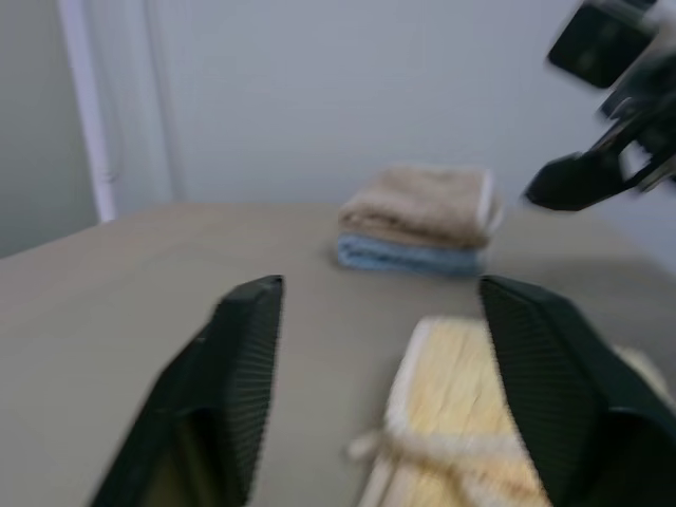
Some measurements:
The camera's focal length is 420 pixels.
deeper of point (75, 150) and point (585, 18) ... point (75, 150)
deeper of point (363, 404) and point (550, 325) ... point (363, 404)
deeper of point (484, 226) and point (61, 186) ... point (61, 186)
